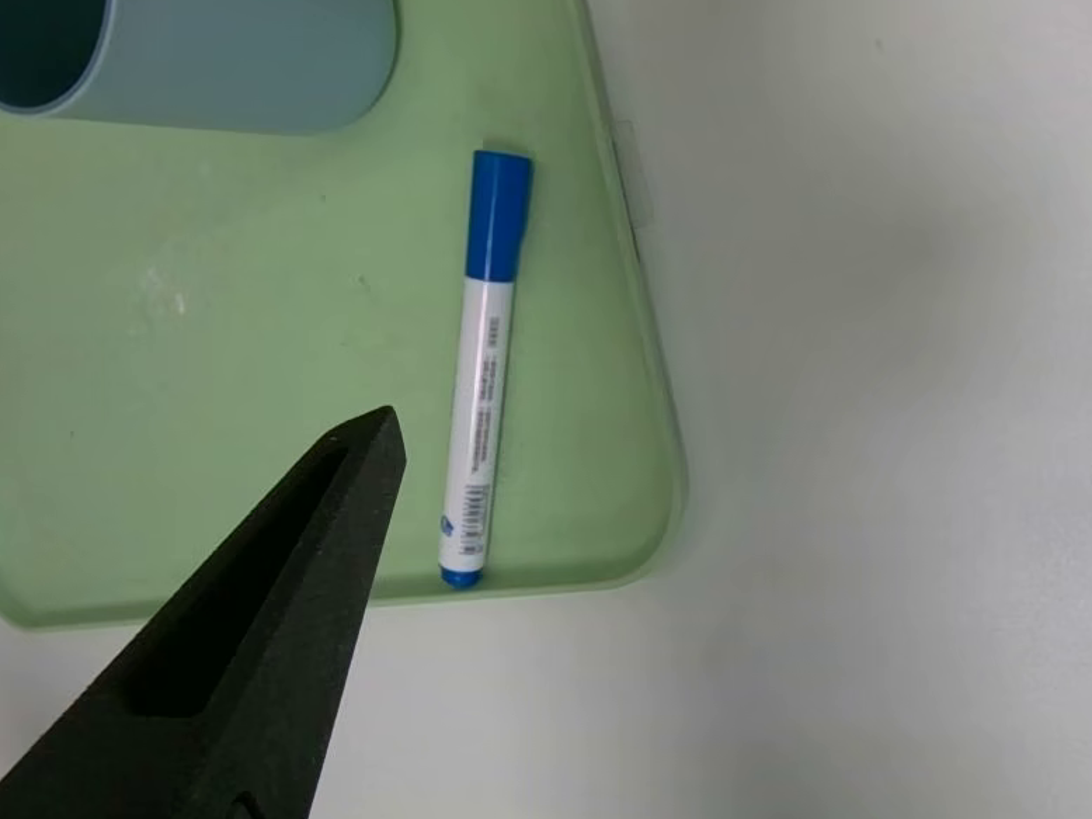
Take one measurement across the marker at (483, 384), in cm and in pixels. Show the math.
Actual size: about 14.4 cm
Edges: (465, 588), (504, 153)
Size in pixels = sqrt((504 - 465)^2 + (588 - 153)^2) = 437 px
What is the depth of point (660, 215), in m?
0.273
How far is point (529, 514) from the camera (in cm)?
31.4
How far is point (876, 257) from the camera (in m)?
0.252
